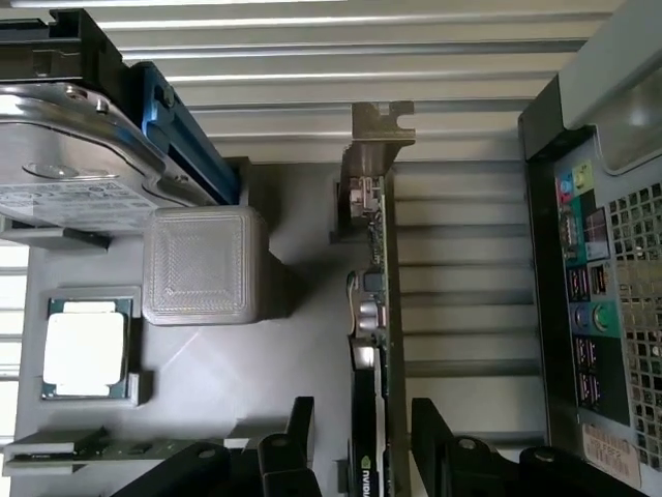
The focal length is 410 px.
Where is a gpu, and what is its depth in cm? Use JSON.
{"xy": [374, 300], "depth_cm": 16.1}
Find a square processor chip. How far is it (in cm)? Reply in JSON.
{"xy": [86, 350], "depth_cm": 21.7}
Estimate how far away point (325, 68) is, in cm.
26.3
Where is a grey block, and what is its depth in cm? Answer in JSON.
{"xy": [202, 265], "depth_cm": 9.5}
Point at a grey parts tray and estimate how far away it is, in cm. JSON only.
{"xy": [258, 383], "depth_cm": 22.8}
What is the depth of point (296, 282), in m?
0.24
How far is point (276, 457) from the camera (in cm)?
9.1
